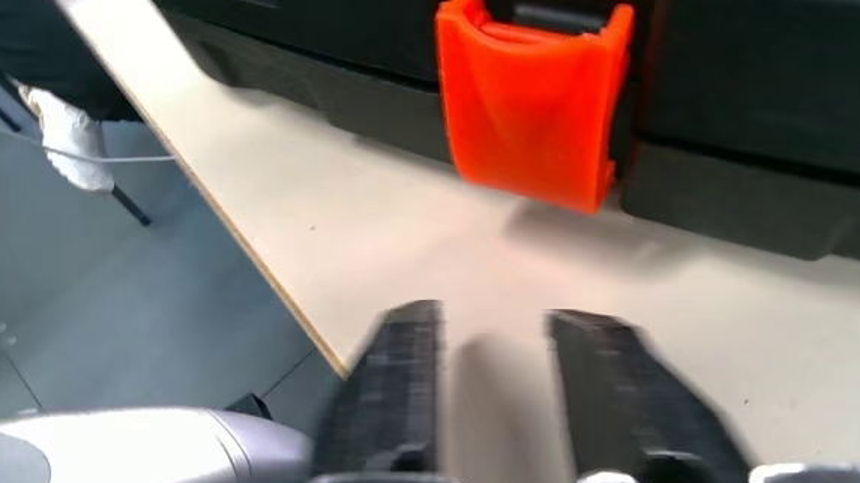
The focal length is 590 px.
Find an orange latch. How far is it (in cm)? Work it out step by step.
Location: (530, 95)
Opposite edges: (441, 85), (614, 108)
Apparent span = √((614 − 441)² + (108 − 85)²) = 175 px
Real span ≈ 3.0 cm
Distance = focal length × real span ÷ apparent span = 590 × 3.0 ÷ 175 = 10.1 cm
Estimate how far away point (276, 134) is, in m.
0.176
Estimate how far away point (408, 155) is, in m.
0.155
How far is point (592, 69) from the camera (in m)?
0.090
